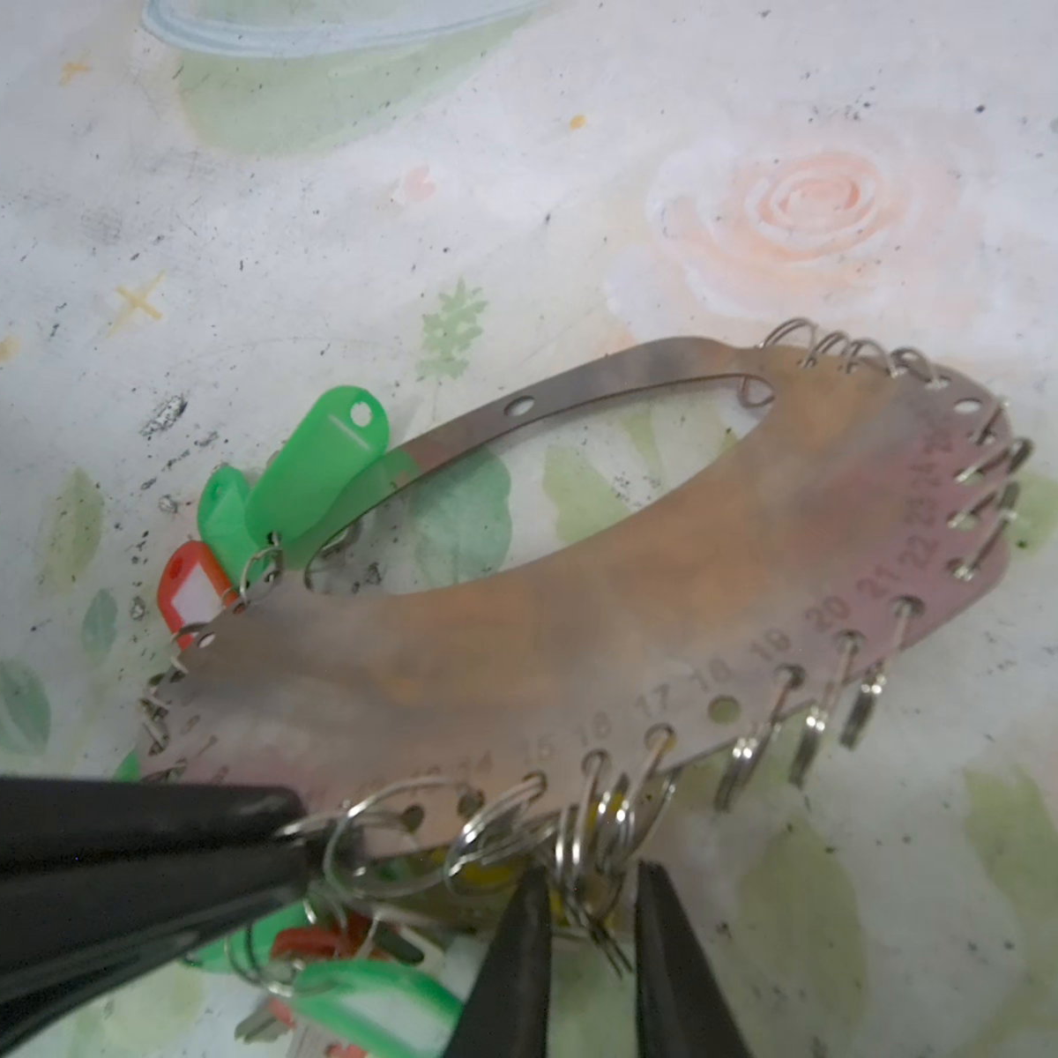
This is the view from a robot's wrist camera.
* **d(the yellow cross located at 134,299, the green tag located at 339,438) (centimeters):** 14
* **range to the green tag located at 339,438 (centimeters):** 16
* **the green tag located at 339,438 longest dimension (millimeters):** 44
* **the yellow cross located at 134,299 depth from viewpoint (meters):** 0.23
